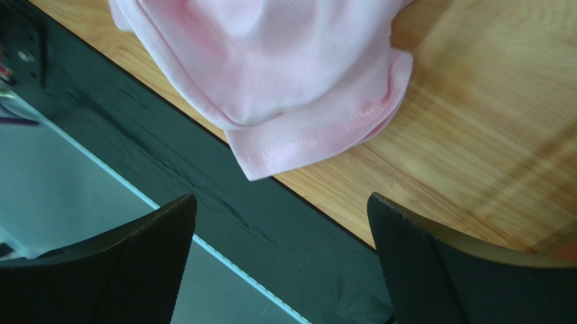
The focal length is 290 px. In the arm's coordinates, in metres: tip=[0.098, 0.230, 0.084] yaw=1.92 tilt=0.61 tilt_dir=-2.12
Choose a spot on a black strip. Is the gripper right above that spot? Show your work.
Black strip: pixel (223, 202)
Spot straight below the gripper: (318, 154)
Gap right in the image ≈ -0.096 m
Gap up in the image ≈ -0.070 m
Image right, in the arm's axes = (cos(yaw), sin(yaw)) = (cos(1.92), sin(1.92)) = (-0.342, 0.940)
Image up, in the arm's axes = (-sin(yaw), cos(yaw)) = (-0.940, -0.342)
Move = gap right · image right + gap up · image up = -0.096 · (-0.342, 0.940) + (-0.070) · (-0.940, -0.342) = (0.099, -0.066) m
Goal = tip + move = (0.098, 0.230) + (0.099, -0.066) = (0.197, 0.164) m
Length of the move = √(0.099² + (-0.066)²) = 0.119 m
Lined up (within 0.02 m)? 0.119 ≥ 0.02, so no
